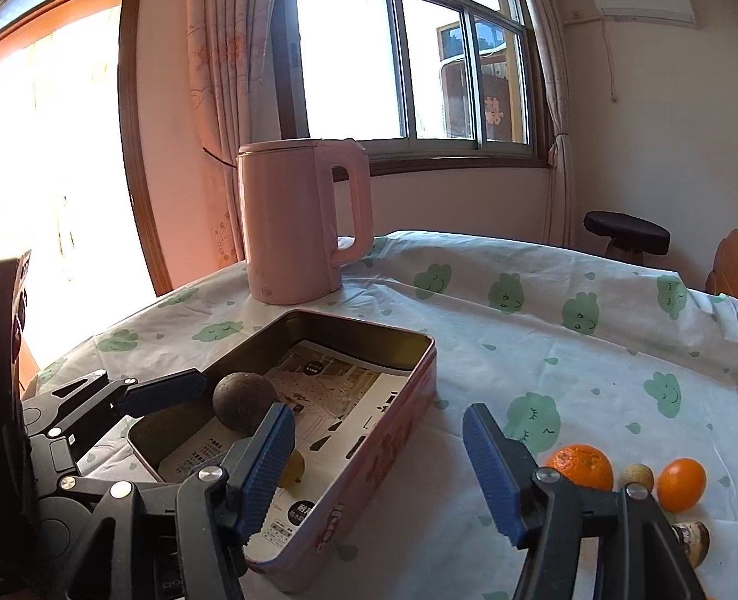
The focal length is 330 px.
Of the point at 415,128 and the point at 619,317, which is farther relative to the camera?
the point at 415,128

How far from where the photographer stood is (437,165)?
4.691ft

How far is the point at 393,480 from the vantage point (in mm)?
185

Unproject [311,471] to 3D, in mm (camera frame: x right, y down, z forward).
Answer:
(-39, 113, 194)

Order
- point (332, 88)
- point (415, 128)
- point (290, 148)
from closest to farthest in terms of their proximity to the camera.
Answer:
point (290, 148)
point (332, 88)
point (415, 128)

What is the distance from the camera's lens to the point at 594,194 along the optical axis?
1909 mm

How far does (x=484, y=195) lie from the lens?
5.464 ft

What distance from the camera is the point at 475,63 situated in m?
1.43

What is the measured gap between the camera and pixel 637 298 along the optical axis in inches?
10.87

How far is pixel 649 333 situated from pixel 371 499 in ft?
1.07

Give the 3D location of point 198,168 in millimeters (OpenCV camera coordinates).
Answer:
(-545, -428, 891)

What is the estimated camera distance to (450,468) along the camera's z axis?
0.612 ft

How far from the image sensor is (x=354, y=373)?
28.7 cm

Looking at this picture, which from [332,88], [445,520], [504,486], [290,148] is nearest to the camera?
[504,486]

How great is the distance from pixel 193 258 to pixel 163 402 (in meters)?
1.00

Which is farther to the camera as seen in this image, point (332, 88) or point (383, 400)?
point (332, 88)

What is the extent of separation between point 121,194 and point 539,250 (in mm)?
1156

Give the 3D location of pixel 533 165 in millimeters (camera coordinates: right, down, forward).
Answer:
(1067, -902, 1833)

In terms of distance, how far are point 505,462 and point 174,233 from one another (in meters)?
1.14

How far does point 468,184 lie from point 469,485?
164.7 centimetres

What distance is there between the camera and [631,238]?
1.42 meters

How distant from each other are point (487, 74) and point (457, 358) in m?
2.05

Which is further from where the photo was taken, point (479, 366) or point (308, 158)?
point (308, 158)
